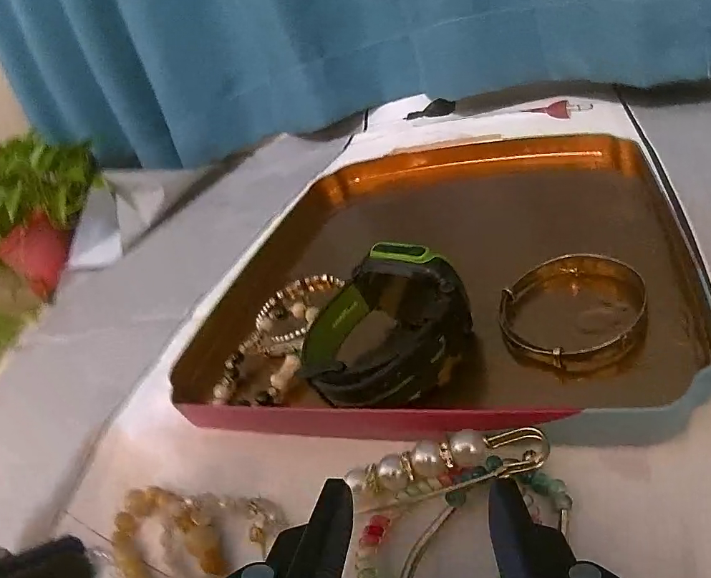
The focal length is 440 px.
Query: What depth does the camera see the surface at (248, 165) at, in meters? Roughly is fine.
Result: It's about 0.67 m away.
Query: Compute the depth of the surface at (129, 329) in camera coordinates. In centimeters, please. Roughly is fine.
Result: I'd estimate 35 cm.
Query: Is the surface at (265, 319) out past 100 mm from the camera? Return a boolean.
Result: True
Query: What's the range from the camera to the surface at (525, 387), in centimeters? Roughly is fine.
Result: 15 cm, roughly.
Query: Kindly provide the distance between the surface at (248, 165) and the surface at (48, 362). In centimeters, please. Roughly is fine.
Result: Best guess: 41 cm.
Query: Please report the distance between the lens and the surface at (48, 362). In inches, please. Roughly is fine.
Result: Somewhere near 16 in.
